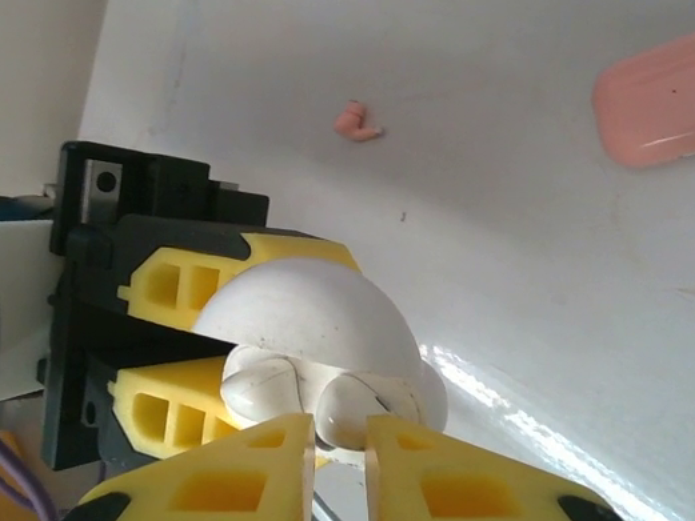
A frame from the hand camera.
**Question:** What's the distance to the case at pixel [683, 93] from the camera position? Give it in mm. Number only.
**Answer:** 192

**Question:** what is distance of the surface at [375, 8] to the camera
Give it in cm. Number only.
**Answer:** 31.5

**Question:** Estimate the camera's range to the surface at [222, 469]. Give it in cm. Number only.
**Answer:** 7.0

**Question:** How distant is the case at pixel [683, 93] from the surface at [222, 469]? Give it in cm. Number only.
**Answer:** 20.6

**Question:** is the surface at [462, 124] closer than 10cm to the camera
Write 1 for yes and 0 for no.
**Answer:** 0

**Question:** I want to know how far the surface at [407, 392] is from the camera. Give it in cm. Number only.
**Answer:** 10.0

